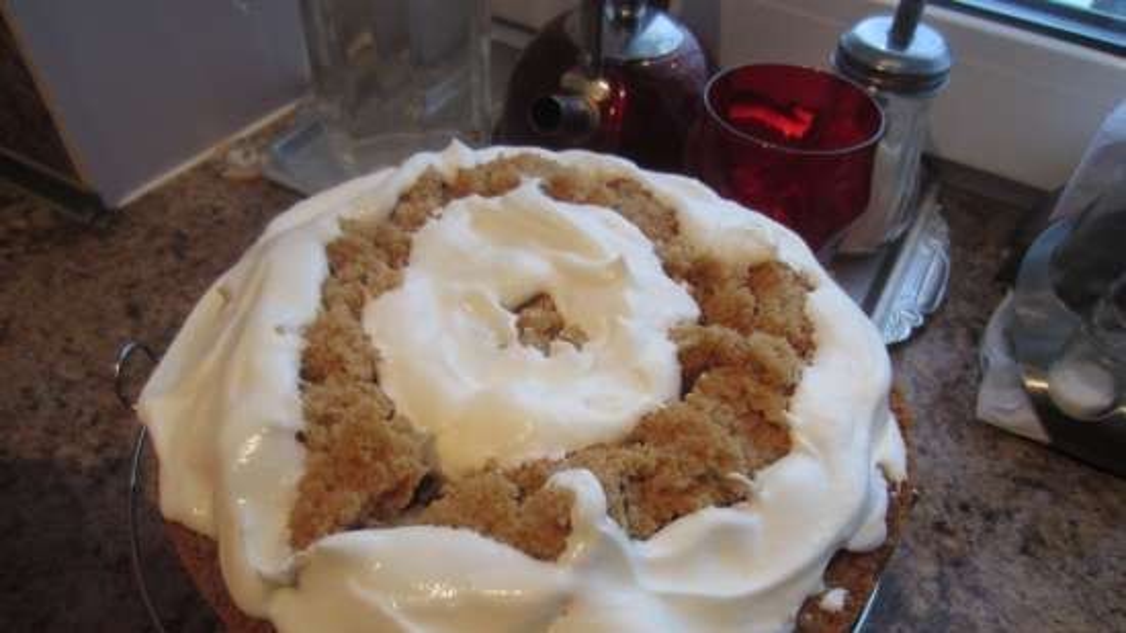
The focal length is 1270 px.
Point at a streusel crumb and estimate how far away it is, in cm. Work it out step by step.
Position in the image: (631, 466)
Endpoints: (308, 408), (807, 359)
Span in pixels = sqrt((807 - 308)**2 + (408 - 359)**2) = 501 px
Actual span ~ 16.1 cm
Depth = focal length * actual span / span in pixels = 1270 * 16.1 / 501 = 40.8 cm
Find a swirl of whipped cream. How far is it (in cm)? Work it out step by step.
Position in the image: (484, 341)
Endpoints: (381, 357), (688, 300)
Span in pixels = sqrt((688 - 381)**2 + (357 - 300)**2) = 312 px
Actual span ~ 10.7 cm
Depth = focal length * actual span / span in pixels = 1270 * 10.7 / 312 = 43.6 cm
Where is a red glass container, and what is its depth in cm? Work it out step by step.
Position in the image: (789, 146)
Endpoints: (703, 101), (869, 189)
Span in pixels = sqrt((869 - 703)**2 + (189 - 101)**2) = 188 px
Actual span ~ 8.2 cm
Depth = focal length * actual span / span in pixels = 1270 * 8.2 / 188 = 55.4 cm
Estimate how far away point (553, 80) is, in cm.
59.2
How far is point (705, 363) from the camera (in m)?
0.436
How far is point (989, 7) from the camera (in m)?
0.624
